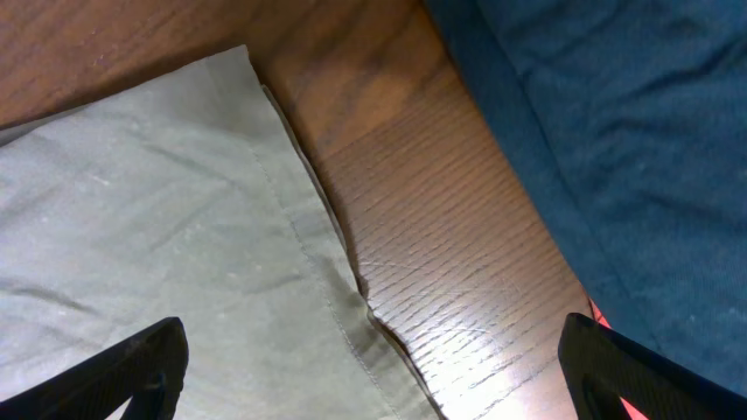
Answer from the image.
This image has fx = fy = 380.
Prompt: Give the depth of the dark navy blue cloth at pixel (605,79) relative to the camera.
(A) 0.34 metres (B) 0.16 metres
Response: (B) 0.16 metres

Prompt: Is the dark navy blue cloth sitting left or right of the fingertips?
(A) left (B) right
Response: (B) right

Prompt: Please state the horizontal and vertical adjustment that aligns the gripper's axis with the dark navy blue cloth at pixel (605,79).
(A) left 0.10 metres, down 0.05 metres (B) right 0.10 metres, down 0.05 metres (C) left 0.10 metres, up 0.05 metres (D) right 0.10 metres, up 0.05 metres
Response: (D) right 0.10 metres, up 0.05 metres

